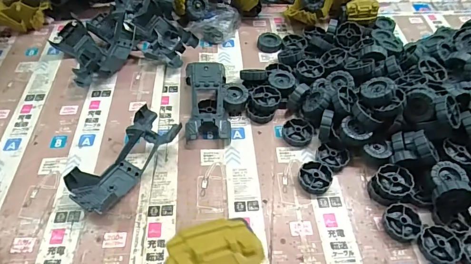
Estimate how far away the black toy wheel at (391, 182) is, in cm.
39.6
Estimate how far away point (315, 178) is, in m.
0.405
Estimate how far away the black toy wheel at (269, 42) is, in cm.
56.8
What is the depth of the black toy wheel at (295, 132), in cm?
45.0
